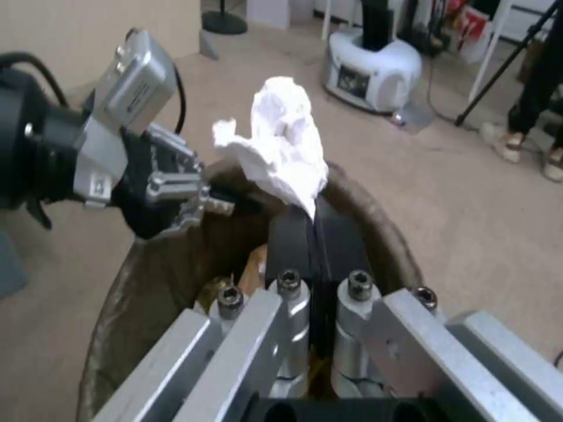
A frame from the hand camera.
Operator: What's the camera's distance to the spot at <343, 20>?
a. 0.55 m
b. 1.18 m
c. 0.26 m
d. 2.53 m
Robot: d
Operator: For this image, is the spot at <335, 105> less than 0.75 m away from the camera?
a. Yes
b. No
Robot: b
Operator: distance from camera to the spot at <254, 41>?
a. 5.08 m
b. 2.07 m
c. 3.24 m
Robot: b
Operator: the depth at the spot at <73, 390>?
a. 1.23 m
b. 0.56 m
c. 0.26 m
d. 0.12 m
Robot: b
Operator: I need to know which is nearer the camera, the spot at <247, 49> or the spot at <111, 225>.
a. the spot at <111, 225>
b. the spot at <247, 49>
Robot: a
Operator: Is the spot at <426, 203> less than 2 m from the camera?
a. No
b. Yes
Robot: b
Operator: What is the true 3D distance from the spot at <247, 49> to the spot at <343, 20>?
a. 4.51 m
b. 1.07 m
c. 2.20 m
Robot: b
